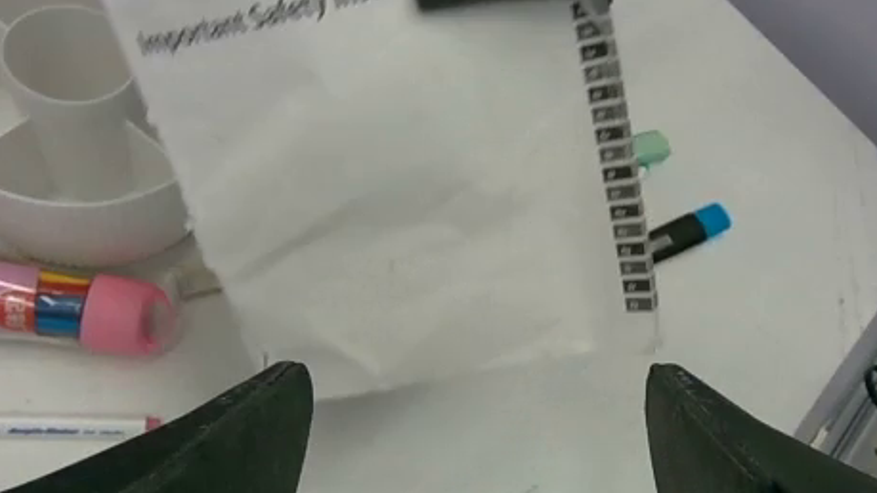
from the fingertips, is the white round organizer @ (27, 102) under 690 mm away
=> yep
